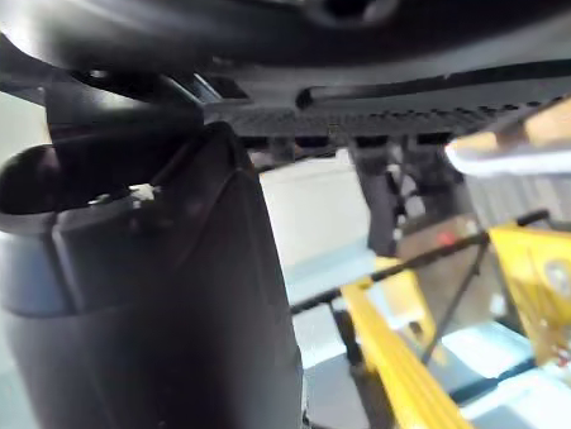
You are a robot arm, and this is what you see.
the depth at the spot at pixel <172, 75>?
Estimated at 6.0 centimetres.
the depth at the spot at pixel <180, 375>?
Estimated at 5.7 centimetres.
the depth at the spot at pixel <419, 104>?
Estimated at 7.5 centimetres.
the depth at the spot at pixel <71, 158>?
Estimated at 6.6 centimetres.
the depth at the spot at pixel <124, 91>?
Estimated at 6.4 centimetres.
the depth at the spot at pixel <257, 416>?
Estimated at 6.9 centimetres.
